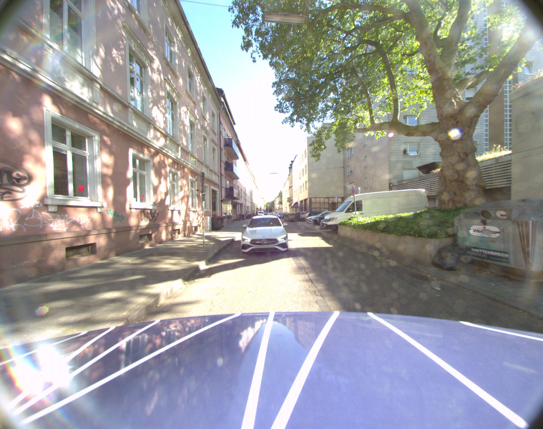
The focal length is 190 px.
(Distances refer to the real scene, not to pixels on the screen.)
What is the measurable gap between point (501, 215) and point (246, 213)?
37.6 m

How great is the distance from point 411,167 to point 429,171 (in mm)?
3305

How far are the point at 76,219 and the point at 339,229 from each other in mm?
11398

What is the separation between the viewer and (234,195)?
2152 centimetres

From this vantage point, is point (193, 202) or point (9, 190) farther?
point (193, 202)

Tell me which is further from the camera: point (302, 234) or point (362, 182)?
point (362, 182)

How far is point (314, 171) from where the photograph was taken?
31656 mm

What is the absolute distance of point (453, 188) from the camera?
8.21 metres

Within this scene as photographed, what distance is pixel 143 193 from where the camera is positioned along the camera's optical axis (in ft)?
25.2

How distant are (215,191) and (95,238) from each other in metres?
12.8

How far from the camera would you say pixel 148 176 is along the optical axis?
7.77 metres

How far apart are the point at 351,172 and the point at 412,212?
61.7 feet

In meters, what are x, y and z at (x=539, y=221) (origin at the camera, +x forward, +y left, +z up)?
(3.63, -5.09, -0.09)

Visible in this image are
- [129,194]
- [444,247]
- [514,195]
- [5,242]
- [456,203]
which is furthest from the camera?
[514,195]

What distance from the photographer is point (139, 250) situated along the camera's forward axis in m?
7.03

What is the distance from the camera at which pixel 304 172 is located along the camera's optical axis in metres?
34.9

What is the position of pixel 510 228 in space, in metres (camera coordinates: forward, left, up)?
(3.83, -4.79, -0.24)

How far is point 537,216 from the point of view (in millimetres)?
3740

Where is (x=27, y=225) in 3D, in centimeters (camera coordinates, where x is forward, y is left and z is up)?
(384, 493, -18)

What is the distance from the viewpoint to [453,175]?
26.6 ft

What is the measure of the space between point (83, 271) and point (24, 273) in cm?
117

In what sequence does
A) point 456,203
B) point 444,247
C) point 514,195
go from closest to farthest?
1. point 444,247
2. point 456,203
3. point 514,195

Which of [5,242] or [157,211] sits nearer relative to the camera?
[5,242]
